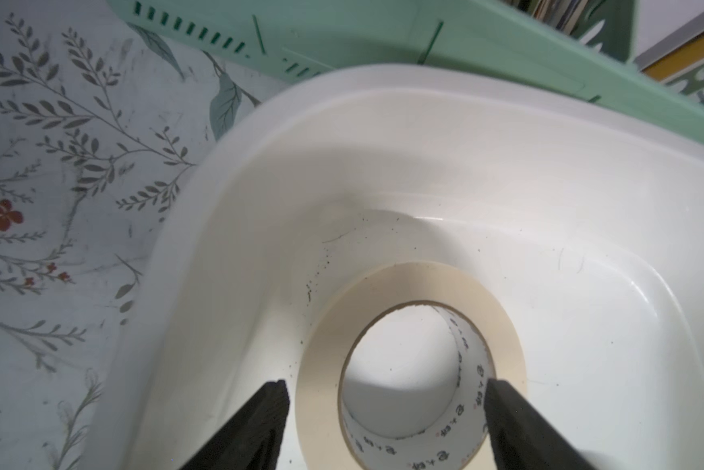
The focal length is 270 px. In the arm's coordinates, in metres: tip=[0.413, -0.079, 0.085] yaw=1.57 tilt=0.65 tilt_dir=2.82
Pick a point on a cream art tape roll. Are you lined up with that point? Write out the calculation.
Cream art tape roll: pixel (346, 454)
Where the gripper would land if lowered vertically: (356, 349)
Error right in the picture ~ -0.009 m
Error up in the picture ~ -0.035 m
Picture right, in the arm's axes = (cos(yaw), sin(yaw)) = (cos(1.57), sin(1.57)) = (0.001, 1.000)
Picture up, in the arm's axes = (-sin(yaw), cos(yaw)) = (-1.000, 0.001)
Move = error right * picture right + error up * picture up = -0.009 * (0.001, 1.000) + (-0.035) * (-1.000, 0.001) = (0.035, -0.009) m
Goal = tip + move = (0.413, -0.079) + (0.035, -0.009) = (0.448, -0.088) m
Length of the move = sqrt(0.035**2 + (-0.009)**2) = 0.036 m
Lined up (within 0.02 m)? 0.036 >= 0.02, so no
